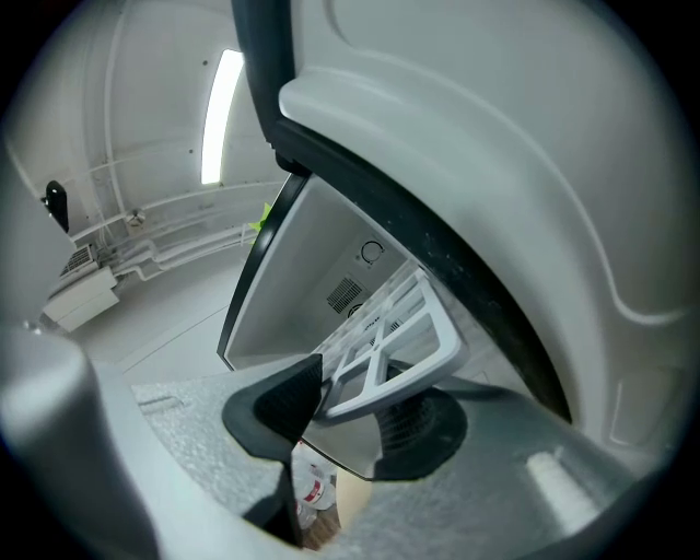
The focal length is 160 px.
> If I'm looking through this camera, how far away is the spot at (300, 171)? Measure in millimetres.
about 126 mm
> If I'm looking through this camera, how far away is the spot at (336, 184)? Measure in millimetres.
about 104 mm
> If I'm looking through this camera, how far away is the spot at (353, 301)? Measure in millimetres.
about 348 mm
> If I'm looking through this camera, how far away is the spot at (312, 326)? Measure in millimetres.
about 404 mm
